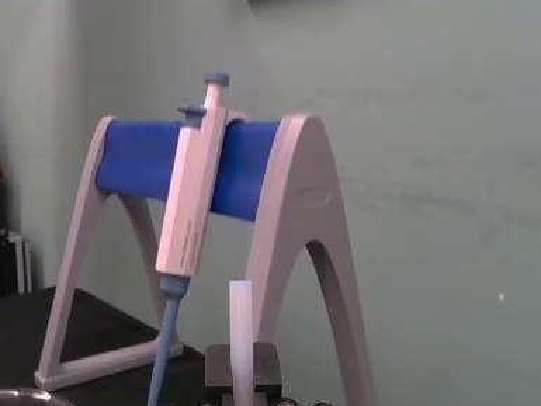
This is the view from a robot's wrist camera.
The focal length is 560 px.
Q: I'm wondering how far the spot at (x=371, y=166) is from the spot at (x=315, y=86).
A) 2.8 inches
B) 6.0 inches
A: B
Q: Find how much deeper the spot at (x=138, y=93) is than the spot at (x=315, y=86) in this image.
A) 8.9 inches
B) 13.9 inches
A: B
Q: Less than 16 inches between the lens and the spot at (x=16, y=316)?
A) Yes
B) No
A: B
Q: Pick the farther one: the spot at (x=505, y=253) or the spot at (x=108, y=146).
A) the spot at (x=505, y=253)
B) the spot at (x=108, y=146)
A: A
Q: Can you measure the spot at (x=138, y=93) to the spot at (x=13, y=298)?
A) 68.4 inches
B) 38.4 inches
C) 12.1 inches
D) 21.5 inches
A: D
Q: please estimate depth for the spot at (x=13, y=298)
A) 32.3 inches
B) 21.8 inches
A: A
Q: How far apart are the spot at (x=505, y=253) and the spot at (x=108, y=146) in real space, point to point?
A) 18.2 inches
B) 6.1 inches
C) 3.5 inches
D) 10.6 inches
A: A
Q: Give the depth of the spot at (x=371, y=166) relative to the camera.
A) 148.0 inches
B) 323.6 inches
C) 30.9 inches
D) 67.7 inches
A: C
